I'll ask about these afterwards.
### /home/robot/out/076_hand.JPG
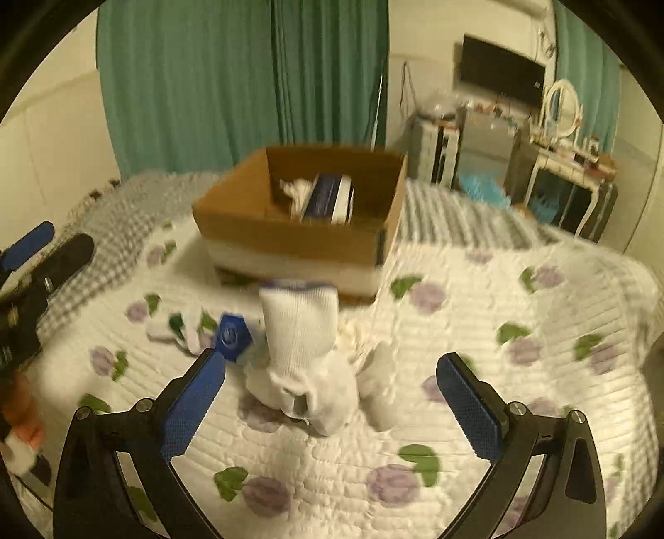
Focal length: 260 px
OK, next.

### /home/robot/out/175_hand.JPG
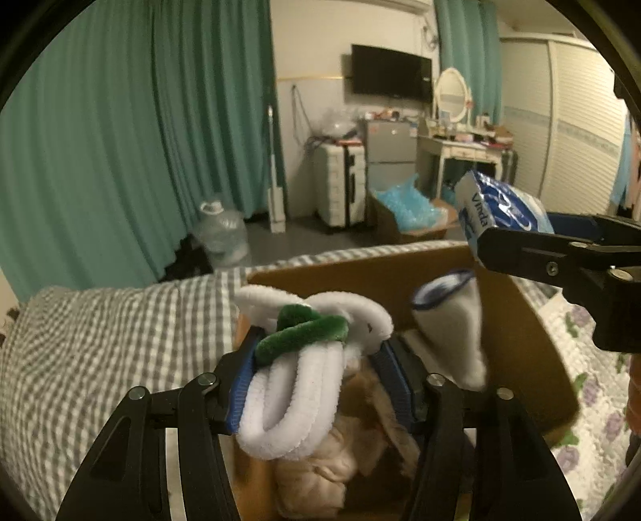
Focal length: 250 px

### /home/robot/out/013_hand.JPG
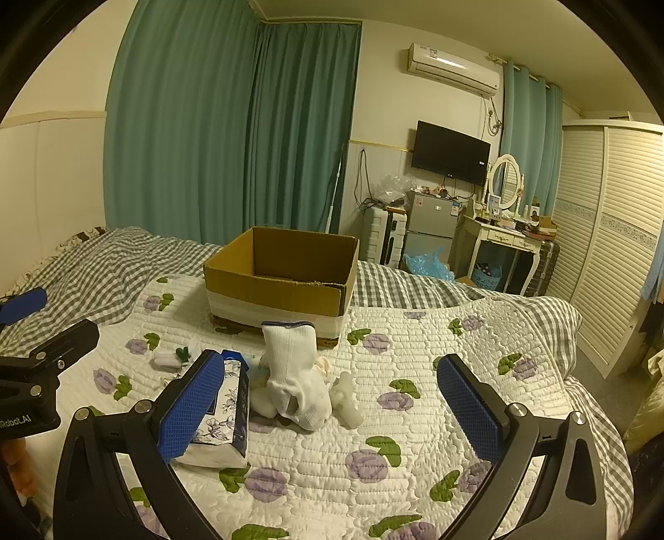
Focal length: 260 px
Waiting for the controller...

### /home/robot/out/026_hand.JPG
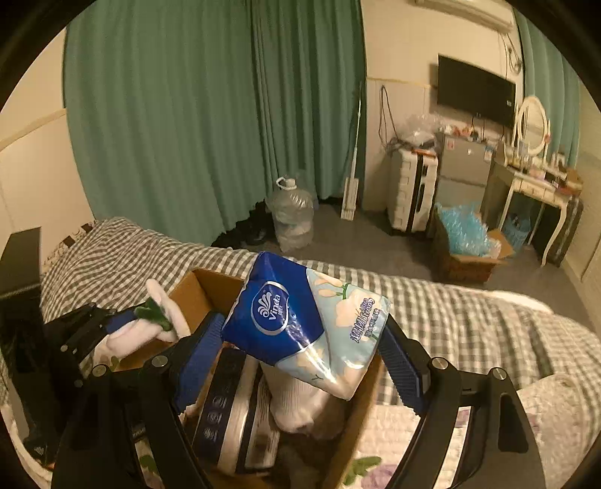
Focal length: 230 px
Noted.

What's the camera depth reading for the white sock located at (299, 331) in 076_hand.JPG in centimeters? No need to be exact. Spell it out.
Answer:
Eighteen centimetres
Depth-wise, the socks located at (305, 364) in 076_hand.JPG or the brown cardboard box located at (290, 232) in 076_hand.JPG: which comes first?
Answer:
The socks
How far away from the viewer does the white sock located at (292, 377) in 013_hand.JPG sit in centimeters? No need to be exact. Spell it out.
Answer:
Twenty-five centimetres
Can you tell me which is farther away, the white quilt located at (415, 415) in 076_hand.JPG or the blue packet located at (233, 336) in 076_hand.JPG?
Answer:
The blue packet
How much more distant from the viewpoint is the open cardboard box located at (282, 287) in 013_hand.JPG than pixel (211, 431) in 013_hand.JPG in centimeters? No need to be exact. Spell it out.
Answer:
Fifteen centimetres
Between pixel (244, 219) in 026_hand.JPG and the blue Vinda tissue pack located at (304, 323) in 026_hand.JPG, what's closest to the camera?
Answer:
The blue Vinda tissue pack located at (304, 323) in 026_hand.JPG
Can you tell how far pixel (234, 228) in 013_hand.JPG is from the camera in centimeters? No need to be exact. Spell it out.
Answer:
Two hundred thirteen centimetres
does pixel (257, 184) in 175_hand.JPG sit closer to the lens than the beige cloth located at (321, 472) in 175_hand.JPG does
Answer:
No
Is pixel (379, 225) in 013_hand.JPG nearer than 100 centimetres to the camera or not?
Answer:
No
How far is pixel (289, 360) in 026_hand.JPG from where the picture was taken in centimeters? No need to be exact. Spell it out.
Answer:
Ten centimetres
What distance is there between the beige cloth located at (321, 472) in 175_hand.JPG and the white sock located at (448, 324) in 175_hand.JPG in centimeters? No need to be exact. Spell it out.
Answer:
Thirteen centimetres
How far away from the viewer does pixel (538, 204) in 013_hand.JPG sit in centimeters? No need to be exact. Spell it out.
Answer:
One hundred eighty-eight centimetres
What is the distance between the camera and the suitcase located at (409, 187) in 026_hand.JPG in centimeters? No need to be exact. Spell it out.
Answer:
One hundred thirty-seven centimetres
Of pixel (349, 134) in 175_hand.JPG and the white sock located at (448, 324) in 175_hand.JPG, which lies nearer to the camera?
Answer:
The white sock located at (448, 324) in 175_hand.JPG
